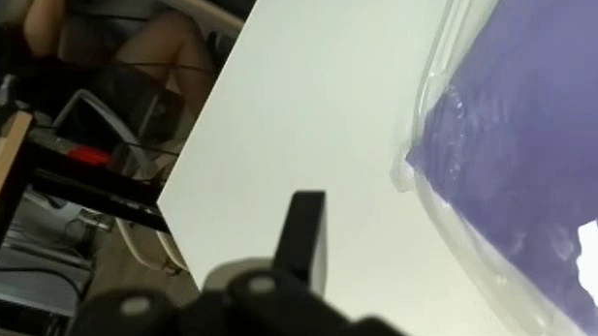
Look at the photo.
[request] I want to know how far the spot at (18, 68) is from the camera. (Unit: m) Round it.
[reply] 2.12
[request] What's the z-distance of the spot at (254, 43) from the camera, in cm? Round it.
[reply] 62
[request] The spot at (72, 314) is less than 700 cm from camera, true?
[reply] Yep
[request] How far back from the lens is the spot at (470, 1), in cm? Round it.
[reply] 35
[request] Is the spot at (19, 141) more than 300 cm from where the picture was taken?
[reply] Nope
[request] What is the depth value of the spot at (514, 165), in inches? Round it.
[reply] 11
